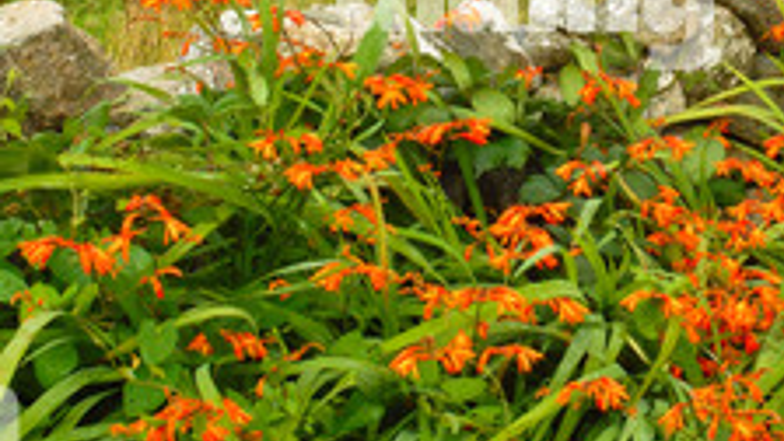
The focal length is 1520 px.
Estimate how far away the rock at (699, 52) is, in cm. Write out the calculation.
Edge pixels: (649, 51), (756, 51)
Real size ≈ 30.1 cm
Apparent size = 756 − 649 = 107 px
Distance = focal length × real size / apparent size = 1520 × 30.1 / 107 = 427.6 cm
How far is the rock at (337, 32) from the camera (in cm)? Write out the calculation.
Edge pixels: (283, 25), (404, 34)
Real size ≈ 32.9 cm
Apparent size = √((404 − 283)² + (34 − 25)²) = 121 px
Distance = focal length × real size / apparent size = 1520 × 32.9 / 121 = 413.3 cm
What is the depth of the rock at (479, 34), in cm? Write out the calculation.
Edge pixels: (423, 46), (520, 46)
Real size ≈ 24.8 cm
Apparent size = 520 − 423 = 97 px
Distance = focal length × real size / apparent size = 1520 × 24.8 / 97 = 388.6 cm
